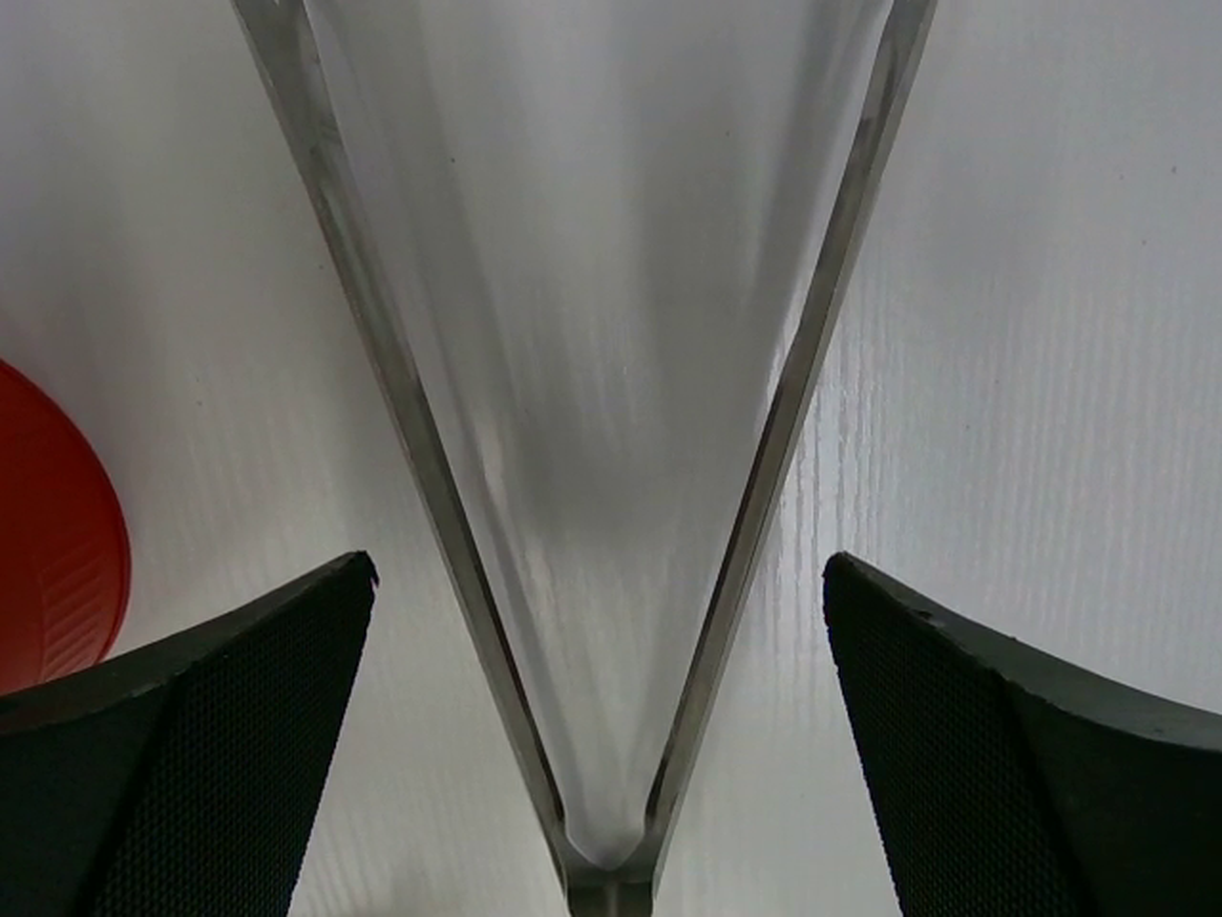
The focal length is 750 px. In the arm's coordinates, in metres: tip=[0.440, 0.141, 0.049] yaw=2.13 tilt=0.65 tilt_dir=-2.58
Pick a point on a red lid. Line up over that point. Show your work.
Red lid: pixel (65, 554)
Going straight down, the gripper lands at: (593, 523)
Offset right in the picture ≈ -0.112 m
Offset up in the picture ≈ -0.002 m
Picture right, in the arm's axes = (cos(yaw), sin(yaw)) = (cos(2.13), sin(2.13)) = (-0.531, 0.848)
Picture up, in the arm's axes = (-sin(yaw), cos(yaw)) = (-0.848, -0.531)
Move = offset right × picture right + offset up × picture up = -0.112 × (-0.531, 0.848) + (-0.002) × (-0.848, -0.531) = (0.061, -0.094) m
Goal = tip + move = (0.440, 0.141) + (0.061, -0.094) = (0.501, 0.047) m
Length of the move = √(0.061² + (-0.094)²) = 0.112 m
Lined up before moving (within 0.02 m)? 0.112 ≥ 0.02, so no
